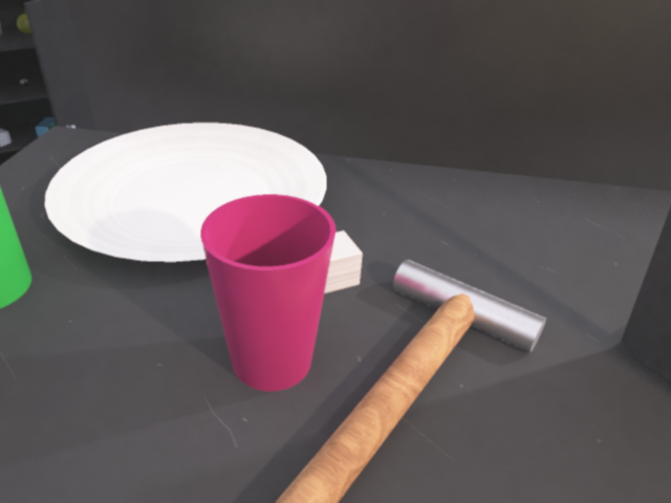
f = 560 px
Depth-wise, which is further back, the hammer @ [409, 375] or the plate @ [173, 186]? the plate
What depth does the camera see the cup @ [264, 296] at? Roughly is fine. 0.30 m
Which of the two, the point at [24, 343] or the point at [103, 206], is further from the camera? the point at [103, 206]
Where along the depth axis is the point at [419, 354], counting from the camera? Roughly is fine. 0.37 m
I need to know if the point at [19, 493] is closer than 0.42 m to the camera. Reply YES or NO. YES
